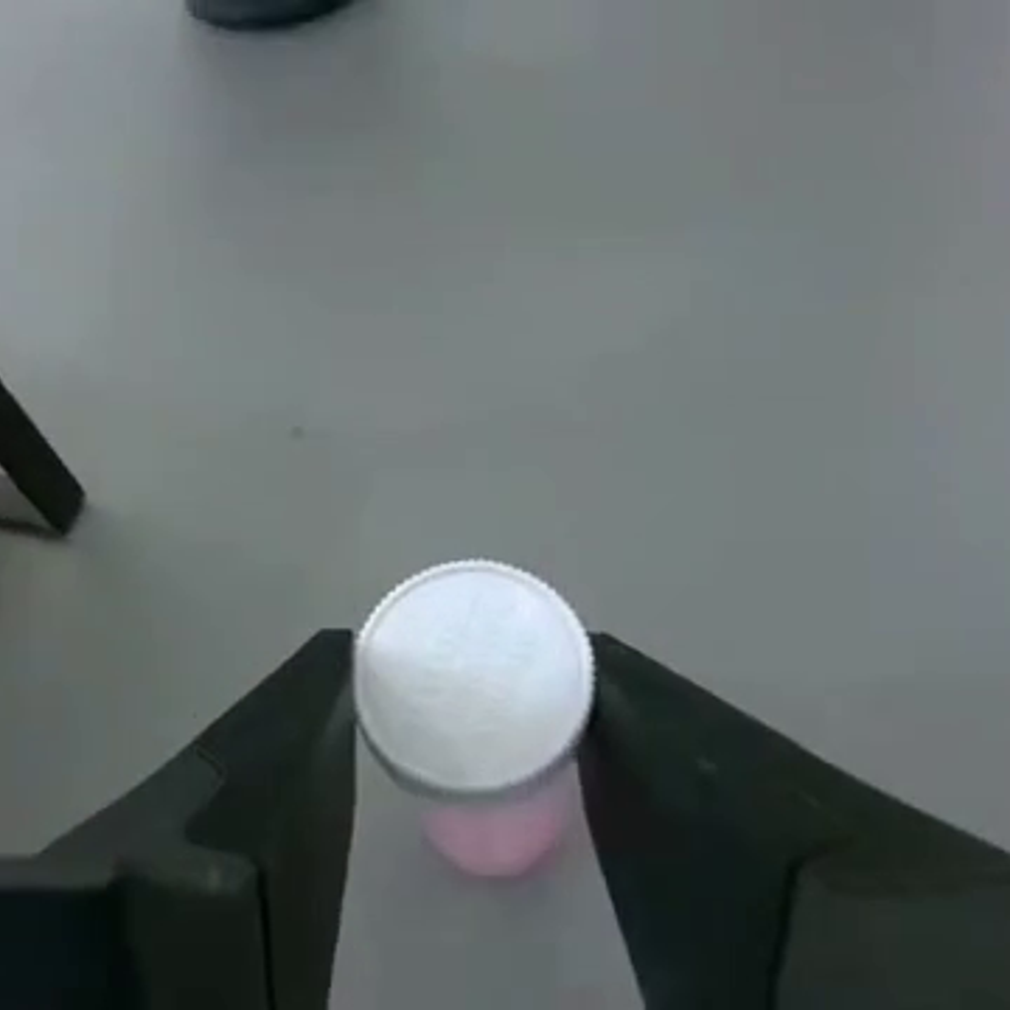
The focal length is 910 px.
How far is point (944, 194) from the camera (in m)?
0.212
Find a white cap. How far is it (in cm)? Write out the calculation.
Position in the image: (472, 663)
Edge pixels: (354, 677), (593, 677)
Span in the image = 593 - 354 = 239 px
Real span ≈ 2.5 cm
Distance from the camera = focal length · real span / span in the image = 910 · 2.5 / 239 = 9.5 cm
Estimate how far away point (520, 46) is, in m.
0.261
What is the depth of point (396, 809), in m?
0.159
